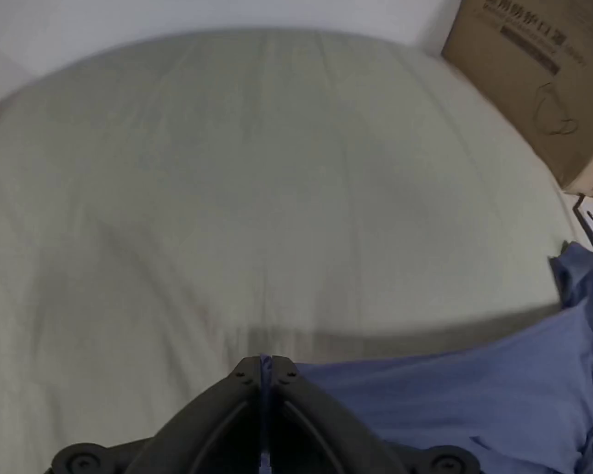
Along the camera's viewing axis, the spot at pixel column 71, row 357 is 13.5 cm out.
Looking through the camera, the spot at pixel column 437, row 117 is about 37.9 cm away.
The camera sees the spot at pixel column 243, row 414 at a depth of 7.4 cm.
Seen from the camera, the spot at pixel column 435, row 52 lies at a depth of 67.3 cm.
